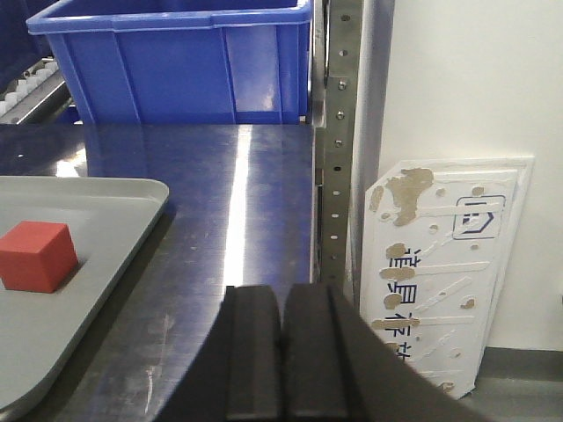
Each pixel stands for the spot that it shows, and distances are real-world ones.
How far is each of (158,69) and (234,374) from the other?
1.809 feet

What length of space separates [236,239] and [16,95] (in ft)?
2.016

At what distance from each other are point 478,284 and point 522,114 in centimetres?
36.3

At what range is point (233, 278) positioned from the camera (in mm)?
315

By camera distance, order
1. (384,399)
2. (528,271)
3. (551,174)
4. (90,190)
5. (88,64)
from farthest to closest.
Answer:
(528,271)
(551,174)
(88,64)
(90,190)
(384,399)

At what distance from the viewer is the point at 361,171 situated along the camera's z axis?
96.4 cm

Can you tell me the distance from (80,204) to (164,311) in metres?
0.170

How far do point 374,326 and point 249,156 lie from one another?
62.7cm

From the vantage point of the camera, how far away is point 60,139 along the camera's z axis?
558 mm

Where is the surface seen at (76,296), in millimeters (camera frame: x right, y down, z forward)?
(-138, 69, 298)

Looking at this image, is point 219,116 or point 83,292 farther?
point 219,116

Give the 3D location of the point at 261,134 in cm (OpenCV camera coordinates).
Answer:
(-2.3, -7.8, 55.3)

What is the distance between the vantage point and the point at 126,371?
0.822ft

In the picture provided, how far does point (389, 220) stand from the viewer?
85.6 cm

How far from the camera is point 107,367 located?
25.3 centimetres

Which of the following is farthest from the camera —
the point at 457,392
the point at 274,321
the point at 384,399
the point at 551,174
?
the point at 457,392

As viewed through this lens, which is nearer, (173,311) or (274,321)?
(274,321)

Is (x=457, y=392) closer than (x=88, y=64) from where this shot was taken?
No

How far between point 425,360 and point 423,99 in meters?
0.604

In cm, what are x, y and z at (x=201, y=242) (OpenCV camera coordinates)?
(-6.4, 3.8, 35.5)

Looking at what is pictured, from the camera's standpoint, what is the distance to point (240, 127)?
1.879ft

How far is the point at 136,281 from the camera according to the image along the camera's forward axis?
1.036ft

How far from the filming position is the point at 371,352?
3.20 inches
